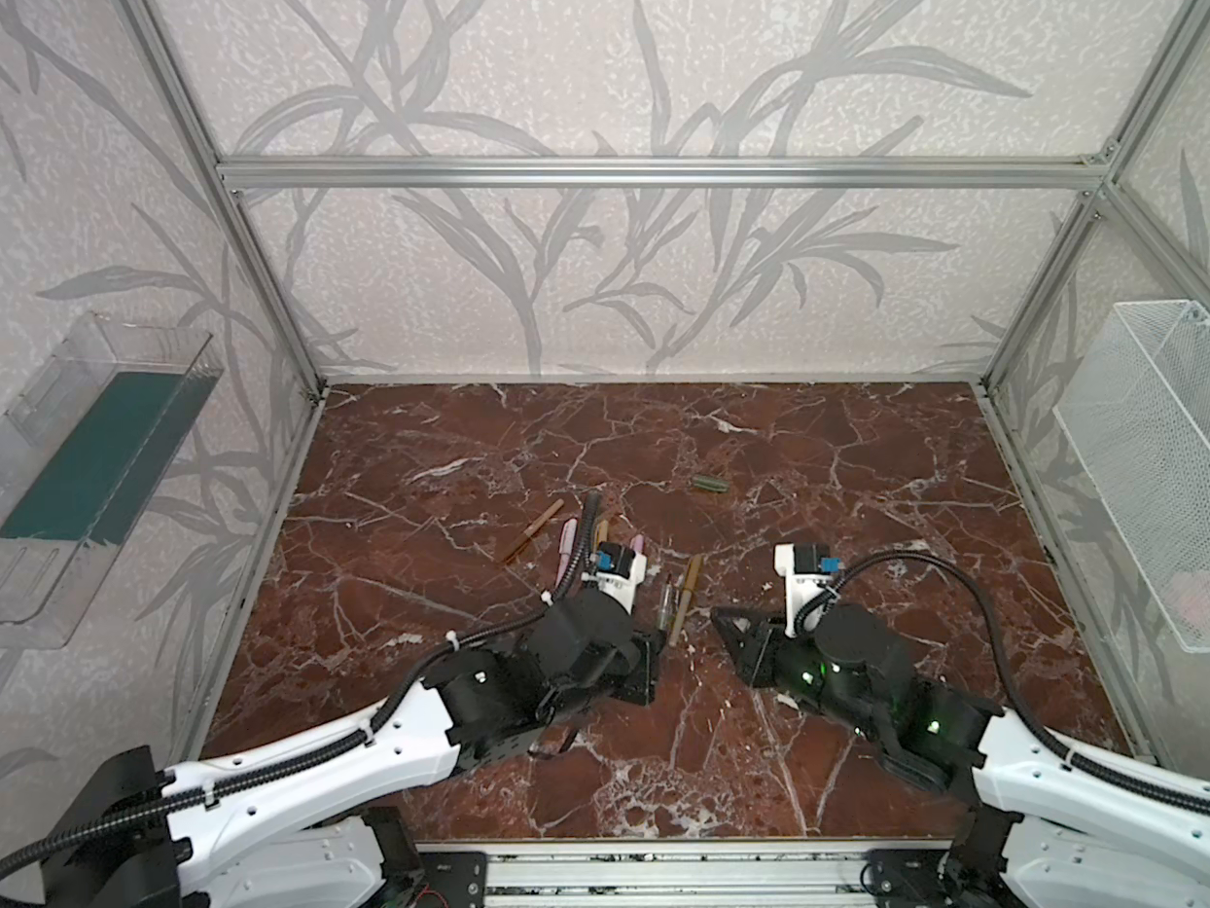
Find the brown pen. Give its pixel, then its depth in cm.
(553, 508), 107.1 cm
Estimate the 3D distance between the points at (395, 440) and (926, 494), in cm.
83.8
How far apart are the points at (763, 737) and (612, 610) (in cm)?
38.0
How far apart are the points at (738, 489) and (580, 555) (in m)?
0.564
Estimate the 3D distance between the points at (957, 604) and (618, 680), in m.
0.553
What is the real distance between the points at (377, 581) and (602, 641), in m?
0.537
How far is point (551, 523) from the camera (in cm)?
105.7
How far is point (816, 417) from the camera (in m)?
1.193
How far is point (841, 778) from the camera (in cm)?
83.3
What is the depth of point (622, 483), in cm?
110.3
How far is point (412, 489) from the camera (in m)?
1.101
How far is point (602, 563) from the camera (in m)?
0.675
